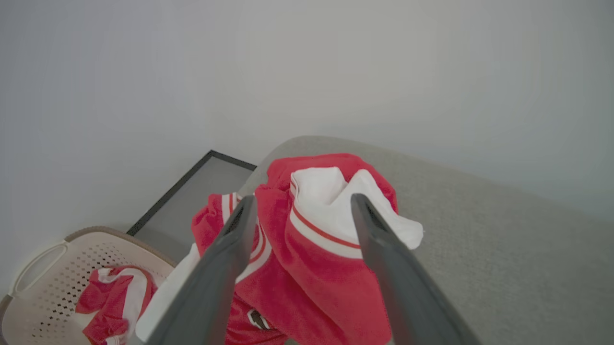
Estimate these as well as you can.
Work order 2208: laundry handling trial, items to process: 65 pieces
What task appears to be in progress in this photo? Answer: Handling or sorting laundry.
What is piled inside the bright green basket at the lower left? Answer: The basket is cream, not green; it holds red and white fabric.
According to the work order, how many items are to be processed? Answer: 65 pieces.
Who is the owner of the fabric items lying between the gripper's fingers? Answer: The photo does not show who owns them.
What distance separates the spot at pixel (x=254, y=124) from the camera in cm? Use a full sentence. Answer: The z-distance from the camera to the spot at pixel (x=254, y=124) is 59.5 centimetres.
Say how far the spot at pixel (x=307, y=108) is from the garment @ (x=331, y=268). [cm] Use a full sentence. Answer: The actual distance between the spot at pixel (x=307, y=108) and the garment @ (x=331, y=268) is close to 38.2 centimetres.
